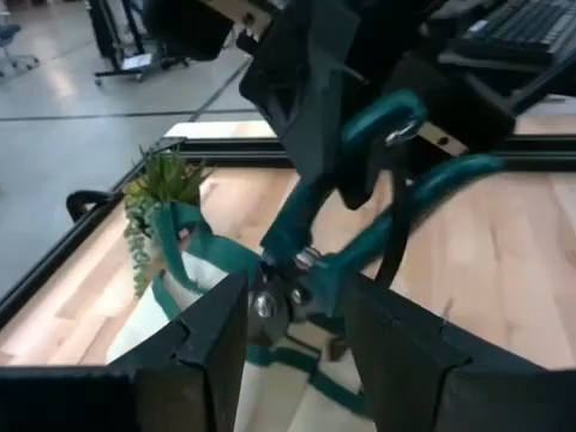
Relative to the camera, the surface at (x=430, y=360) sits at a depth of 63 millimetres.
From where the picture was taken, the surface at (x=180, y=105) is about 3214 millimetres away.
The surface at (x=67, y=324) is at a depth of 426 millimetres.
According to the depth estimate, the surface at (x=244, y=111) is 2938 millimetres from the camera.
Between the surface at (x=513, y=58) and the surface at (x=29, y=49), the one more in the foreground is the surface at (x=513, y=58).
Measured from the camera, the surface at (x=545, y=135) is 588 millimetres away.
